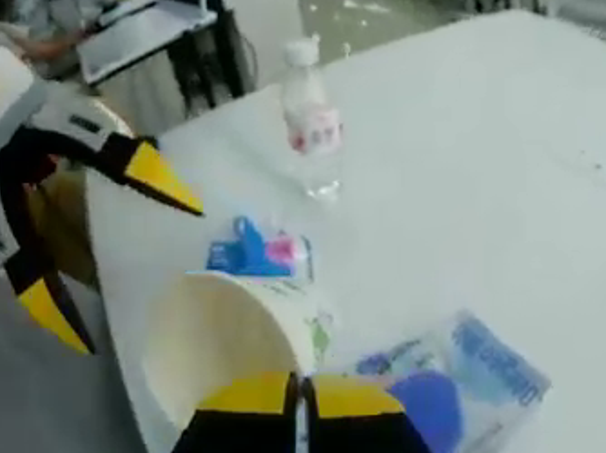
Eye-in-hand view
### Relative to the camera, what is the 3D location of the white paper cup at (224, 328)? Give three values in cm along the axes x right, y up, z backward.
(-2.8, -4.6, -13.7)

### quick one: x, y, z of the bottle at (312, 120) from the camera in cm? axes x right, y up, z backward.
(1.4, 8.3, -37.2)

